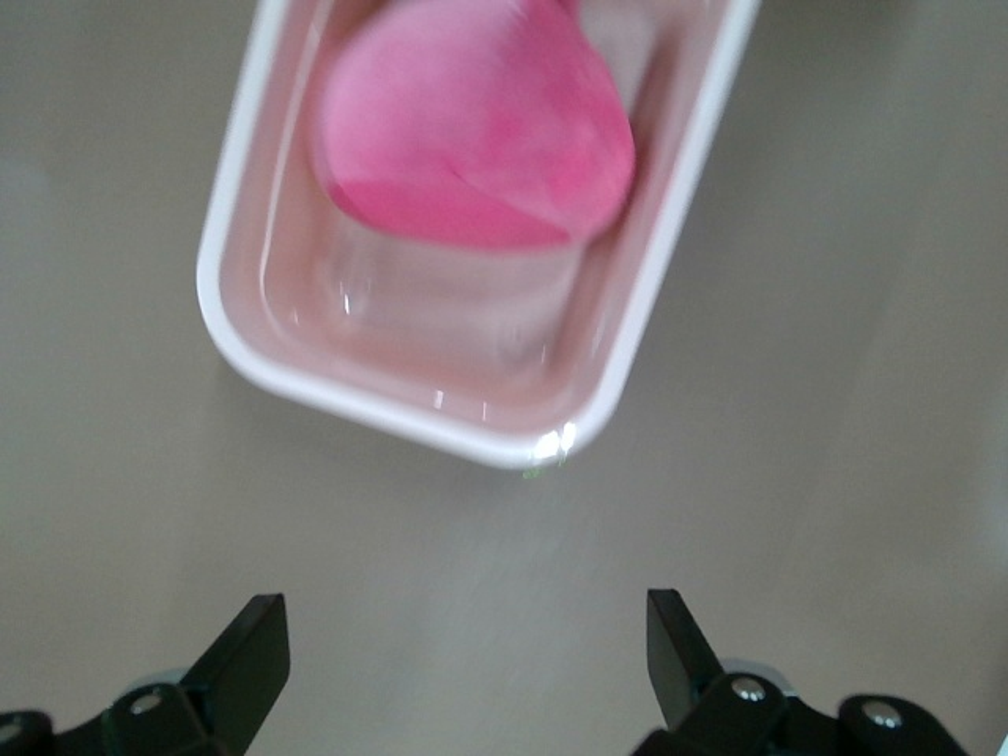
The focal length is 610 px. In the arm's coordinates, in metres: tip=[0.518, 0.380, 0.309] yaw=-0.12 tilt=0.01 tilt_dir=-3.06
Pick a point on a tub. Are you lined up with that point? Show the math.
Tub: at (474, 433)
Going straight down, the gripper lands at: (486, 454)
Offset right in the image ≈ -0.007 m
Offset up in the image ≈ 0.012 m
Image right, in the arm's axes = (cos(yaw), sin(yaw)) = (cos(-0.12), sin(-0.12)) = (0.993, -0.120)
Image up, in the arm's axes = (-sin(yaw), cos(yaw)) = (0.120, 0.993)
Move = offset right · image right + offset up · image up = -0.007 · (0.993, -0.120) + 0.012 · (0.120, 0.993) = (-0.006, 0.013) m
Goal = tip + move = (0.518, 0.380) + (-0.006, 0.013) = (0.512, 0.393) m
Length of the move = √((-0.006)² + 0.013²) = 0.014 m
Lined up (within 0.02 m)? 0.014 < 0.02, so yes
